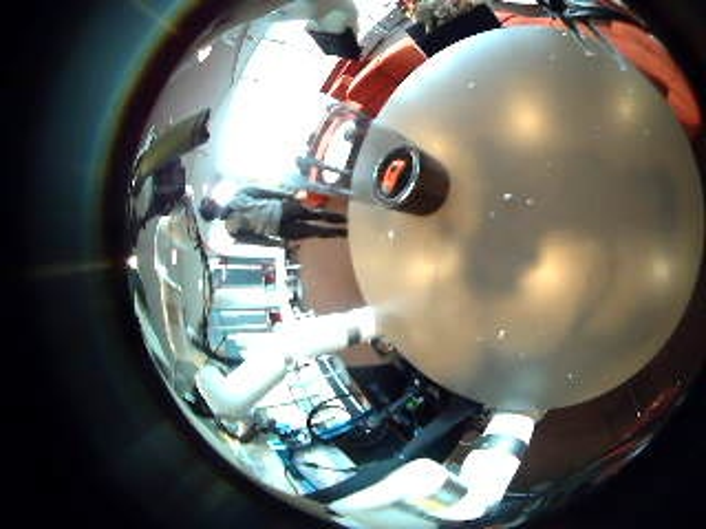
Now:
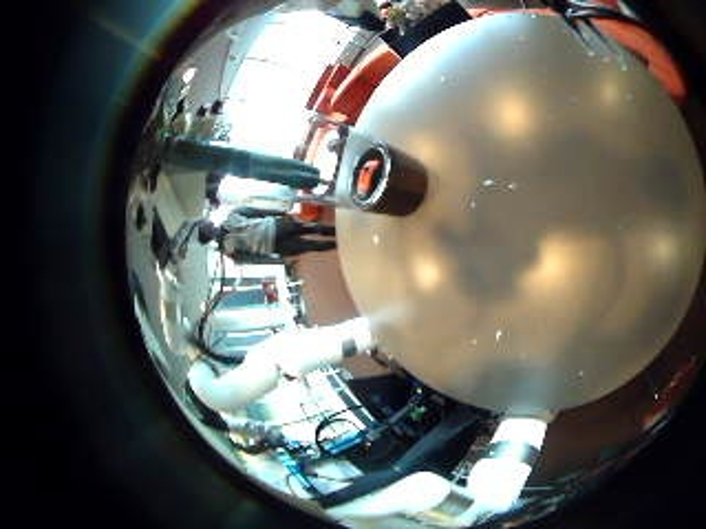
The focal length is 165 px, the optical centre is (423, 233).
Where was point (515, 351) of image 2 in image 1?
[513, 350]
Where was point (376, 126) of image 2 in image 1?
[400, 125]
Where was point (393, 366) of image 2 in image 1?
[393, 357]
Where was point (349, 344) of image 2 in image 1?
[353, 333]
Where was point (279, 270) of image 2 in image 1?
[278, 252]
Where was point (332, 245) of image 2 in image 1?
[337, 233]
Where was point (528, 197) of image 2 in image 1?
[540, 211]
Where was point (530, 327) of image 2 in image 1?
[530, 328]
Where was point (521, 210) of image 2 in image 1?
[533, 222]
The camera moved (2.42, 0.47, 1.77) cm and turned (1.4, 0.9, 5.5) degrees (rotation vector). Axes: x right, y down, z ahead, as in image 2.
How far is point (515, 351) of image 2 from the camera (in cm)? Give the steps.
Same point in image 1: (513, 350)
Lens distortion: too large to triangulate
Depth ≈ 17.8 cm
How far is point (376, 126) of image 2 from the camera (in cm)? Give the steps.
Same point in image 1: (400, 125)
Lens distortion: too large to triangulate
Depth ≈ 40.4 cm
